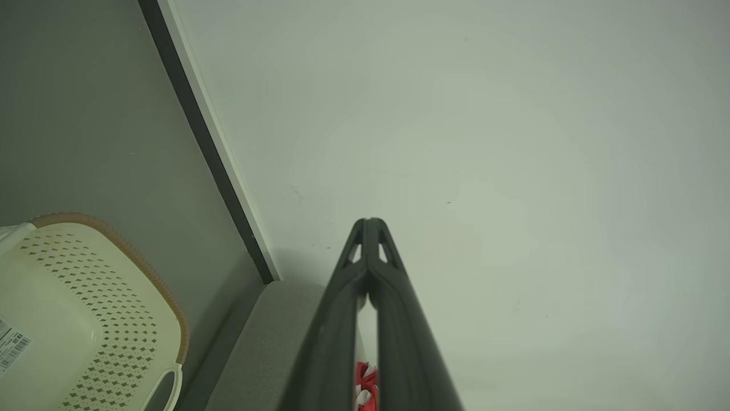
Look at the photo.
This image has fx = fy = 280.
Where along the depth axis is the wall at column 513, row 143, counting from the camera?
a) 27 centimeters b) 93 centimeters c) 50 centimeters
c
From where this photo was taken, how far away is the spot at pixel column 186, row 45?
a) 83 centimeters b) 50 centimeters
b
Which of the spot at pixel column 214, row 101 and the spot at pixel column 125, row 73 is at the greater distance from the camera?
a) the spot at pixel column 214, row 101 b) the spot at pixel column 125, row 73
a
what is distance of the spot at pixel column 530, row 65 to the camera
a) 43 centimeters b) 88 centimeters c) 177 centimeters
a
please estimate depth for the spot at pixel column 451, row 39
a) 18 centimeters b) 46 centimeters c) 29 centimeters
b
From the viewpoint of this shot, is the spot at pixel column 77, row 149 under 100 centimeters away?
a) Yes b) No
a
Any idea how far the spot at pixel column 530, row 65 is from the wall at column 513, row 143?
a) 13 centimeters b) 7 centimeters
a
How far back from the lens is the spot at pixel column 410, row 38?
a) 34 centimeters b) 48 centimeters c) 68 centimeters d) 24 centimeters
b
